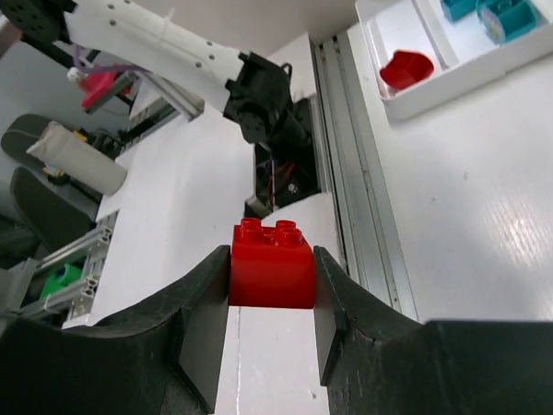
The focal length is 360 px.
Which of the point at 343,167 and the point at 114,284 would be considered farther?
the point at 114,284

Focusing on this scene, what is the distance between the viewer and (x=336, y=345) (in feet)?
0.24

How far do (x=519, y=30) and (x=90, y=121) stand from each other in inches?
106.98

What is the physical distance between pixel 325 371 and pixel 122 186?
0.86 metres

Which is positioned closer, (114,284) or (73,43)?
(73,43)

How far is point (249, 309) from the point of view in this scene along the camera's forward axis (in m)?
0.45

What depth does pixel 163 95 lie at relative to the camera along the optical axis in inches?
30.56

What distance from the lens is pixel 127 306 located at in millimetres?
609

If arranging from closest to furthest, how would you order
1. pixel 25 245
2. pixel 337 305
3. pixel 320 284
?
pixel 337 305 < pixel 320 284 < pixel 25 245

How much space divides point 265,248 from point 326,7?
659 mm

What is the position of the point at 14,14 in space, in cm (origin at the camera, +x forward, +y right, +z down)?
(38.6, -27.6, -20.4)

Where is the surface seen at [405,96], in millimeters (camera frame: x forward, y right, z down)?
(422, 153, -132)

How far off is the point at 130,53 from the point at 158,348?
0.44 meters

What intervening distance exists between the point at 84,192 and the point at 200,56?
96.21 inches

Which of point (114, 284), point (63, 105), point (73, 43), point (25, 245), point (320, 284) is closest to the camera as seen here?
point (320, 284)

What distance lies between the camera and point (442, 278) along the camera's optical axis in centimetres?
33.4

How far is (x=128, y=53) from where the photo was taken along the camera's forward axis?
0.43 metres

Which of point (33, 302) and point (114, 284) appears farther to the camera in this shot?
point (33, 302)

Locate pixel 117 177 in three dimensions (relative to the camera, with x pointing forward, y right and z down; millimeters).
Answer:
(857, -373, -70)

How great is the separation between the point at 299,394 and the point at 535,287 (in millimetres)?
234

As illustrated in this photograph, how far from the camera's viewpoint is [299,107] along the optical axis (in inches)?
23.22

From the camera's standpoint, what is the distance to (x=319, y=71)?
637mm

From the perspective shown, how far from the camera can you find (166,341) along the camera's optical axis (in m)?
0.07
